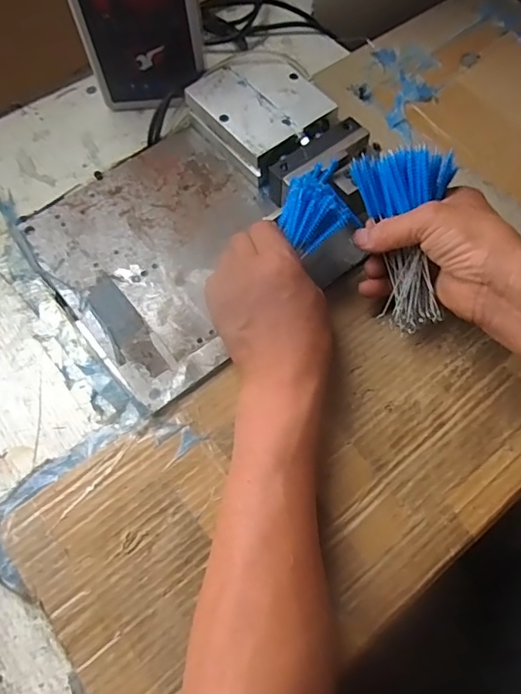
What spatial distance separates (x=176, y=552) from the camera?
36.0 cm

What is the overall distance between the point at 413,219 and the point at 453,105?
0.846ft

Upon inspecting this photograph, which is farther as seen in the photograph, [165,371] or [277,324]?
[165,371]

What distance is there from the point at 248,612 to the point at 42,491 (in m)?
0.183

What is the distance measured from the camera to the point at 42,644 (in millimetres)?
339

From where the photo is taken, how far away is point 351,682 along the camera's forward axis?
44.8 cm

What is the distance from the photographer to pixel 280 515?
31.6cm

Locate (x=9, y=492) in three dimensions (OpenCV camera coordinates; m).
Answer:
(-0.185, 0.107, 0.381)

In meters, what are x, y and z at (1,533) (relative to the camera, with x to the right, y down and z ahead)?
(-0.182, 0.132, 0.365)

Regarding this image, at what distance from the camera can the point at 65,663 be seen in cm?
33.3

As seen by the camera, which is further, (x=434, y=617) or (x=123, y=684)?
(x=434, y=617)

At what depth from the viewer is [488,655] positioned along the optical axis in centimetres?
43.3

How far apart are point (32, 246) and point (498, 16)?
0.585 m

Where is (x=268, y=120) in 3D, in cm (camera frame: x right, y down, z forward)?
(0.7, -20.5, 46.7)

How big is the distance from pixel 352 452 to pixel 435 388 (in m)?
0.087

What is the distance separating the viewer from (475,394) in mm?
404

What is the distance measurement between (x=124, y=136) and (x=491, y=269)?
38.8 centimetres

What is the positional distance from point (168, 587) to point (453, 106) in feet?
1.719

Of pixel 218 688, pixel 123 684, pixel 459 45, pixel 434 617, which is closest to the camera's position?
pixel 218 688

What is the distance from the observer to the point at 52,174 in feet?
1.686

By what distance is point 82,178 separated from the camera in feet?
1.667

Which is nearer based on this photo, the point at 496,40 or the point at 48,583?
the point at 48,583

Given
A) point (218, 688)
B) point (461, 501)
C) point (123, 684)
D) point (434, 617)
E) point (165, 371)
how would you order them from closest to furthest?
point (218, 688)
point (123, 684)
point (461, 501)
point (165, 371)
point (434, 617)
